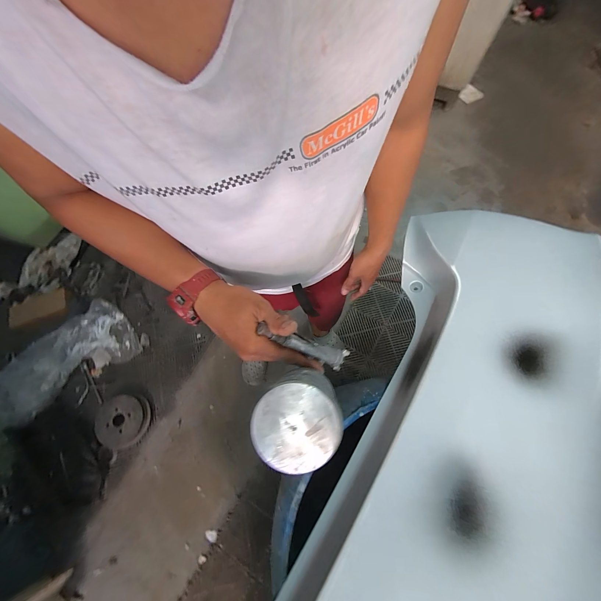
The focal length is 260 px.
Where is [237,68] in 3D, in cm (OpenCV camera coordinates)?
(-3.9, -14.4, 16.2)

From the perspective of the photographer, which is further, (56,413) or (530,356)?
(56,413)

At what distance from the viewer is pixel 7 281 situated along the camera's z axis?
4.955 feet

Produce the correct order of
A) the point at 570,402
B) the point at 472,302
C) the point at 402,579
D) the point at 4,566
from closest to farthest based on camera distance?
1. the point at 402,579
2. the point at 570,402
3. the point at 472,302
4. the point at 4,566

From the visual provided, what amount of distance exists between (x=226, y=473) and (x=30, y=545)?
0.84 m

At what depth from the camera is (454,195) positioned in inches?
65.40

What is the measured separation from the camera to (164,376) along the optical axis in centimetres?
132.3

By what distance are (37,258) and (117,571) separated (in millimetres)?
1694

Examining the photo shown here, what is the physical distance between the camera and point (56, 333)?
4.364ft

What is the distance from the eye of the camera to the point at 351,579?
0.31 metres

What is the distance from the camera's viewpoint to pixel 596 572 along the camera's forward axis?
269 mm

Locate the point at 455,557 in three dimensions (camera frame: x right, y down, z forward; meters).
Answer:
(0.176, 0.291, 0.296)

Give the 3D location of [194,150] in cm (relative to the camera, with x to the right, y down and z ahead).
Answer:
(-8.1, -11.5, 20.1)

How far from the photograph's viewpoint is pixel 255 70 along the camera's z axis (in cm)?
16.4

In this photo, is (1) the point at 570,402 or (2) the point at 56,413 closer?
(1) the point at 570,402

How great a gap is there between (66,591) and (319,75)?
176.4cm

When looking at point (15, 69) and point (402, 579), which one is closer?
point (15, 69)

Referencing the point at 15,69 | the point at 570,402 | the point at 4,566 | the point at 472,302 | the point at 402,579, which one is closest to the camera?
the point at 15,69

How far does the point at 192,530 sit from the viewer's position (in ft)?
3.61

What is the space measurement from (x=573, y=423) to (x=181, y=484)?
1381 mm

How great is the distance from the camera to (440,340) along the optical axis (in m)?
0.42

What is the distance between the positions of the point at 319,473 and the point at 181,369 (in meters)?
1.10

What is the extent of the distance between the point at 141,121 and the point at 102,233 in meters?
0.21
